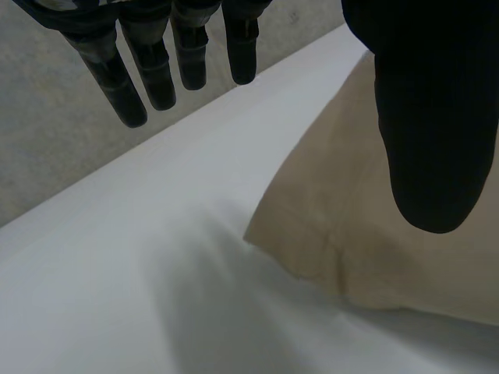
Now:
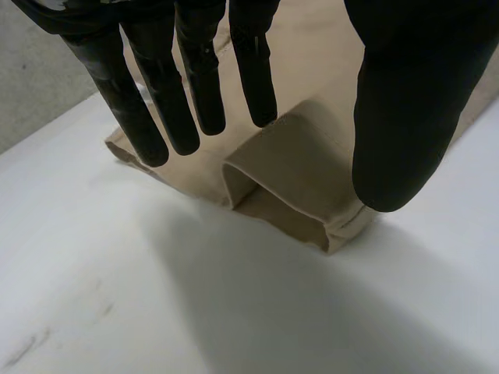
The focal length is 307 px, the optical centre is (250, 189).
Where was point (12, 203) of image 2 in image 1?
[128, 245]
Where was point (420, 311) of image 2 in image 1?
out of view
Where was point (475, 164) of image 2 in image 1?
out of view
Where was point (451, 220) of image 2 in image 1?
out of view
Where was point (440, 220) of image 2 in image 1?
out of view
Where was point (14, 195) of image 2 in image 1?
[127, 235]
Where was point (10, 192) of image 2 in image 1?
[119, 229]
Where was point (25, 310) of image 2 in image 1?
out of view
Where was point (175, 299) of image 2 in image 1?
out of view
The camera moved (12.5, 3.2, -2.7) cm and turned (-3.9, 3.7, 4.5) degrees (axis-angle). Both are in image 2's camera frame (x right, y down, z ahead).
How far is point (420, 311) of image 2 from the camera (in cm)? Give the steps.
In image 1: out of view, so can't triangulate
Estimated depth ≈ 10.9 cm
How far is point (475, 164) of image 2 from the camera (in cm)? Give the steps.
In image 1: out of view, so can't triangulate
Estimated depth ≈ 14.3 cm
